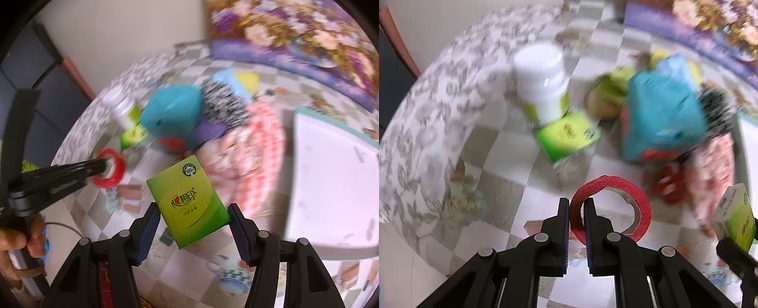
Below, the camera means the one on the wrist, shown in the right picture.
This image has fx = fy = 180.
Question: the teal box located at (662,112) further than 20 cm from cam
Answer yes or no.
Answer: No.

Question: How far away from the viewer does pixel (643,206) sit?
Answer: 11.1 cm.

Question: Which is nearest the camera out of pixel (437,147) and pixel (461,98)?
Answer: Pixel (437,147).

